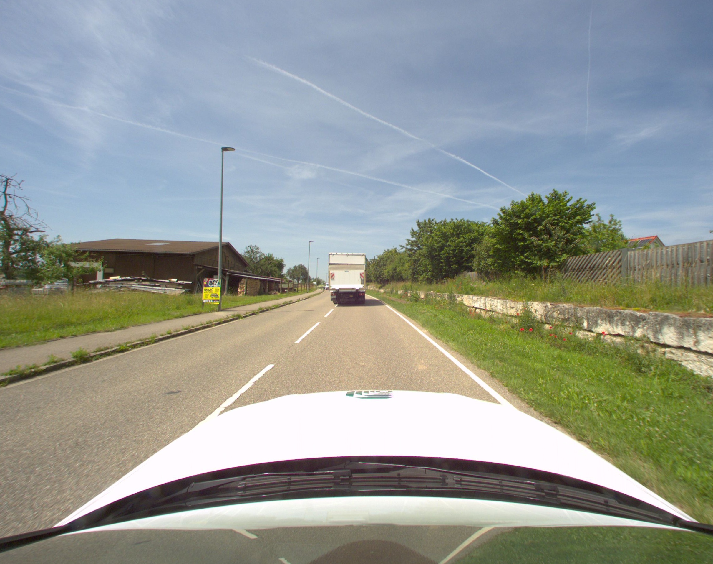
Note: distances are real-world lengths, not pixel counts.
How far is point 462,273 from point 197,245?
31.6 meters

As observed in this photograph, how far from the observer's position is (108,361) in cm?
578

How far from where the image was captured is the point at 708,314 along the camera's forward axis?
4.24m

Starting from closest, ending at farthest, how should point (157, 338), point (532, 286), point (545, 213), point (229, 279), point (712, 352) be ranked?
point (712, 352) → point (157, 338) → point (532, 286) → point (545, 213) → point (229, 279)

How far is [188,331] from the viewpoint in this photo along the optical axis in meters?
9.12

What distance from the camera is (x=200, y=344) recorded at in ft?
24.1

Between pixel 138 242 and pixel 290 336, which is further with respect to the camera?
pixel 138 242

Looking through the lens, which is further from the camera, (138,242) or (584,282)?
(138,242)

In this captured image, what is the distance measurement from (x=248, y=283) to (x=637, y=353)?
103 ft

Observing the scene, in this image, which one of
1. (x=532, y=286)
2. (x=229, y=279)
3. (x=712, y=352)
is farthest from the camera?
(x=229, y=279)

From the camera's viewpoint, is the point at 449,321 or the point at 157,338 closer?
the point at 157,338

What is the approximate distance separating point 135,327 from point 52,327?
1800mm

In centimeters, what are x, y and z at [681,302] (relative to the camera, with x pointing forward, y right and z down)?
(501, 593, 37)

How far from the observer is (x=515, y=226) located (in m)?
11.8

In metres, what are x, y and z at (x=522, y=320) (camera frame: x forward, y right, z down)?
(8.53, 5.06, 1.15)

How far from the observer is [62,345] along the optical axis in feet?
21.2

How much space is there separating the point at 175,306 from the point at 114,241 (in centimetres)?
3198

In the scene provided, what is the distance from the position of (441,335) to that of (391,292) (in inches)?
1216

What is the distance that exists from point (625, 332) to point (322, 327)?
8.01 m

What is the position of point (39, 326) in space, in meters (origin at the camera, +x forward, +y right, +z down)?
(7.92, -8.44, 1.17)

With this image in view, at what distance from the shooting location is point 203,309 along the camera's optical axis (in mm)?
13903

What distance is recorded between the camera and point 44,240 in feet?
60.9

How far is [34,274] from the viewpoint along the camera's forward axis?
1792cm
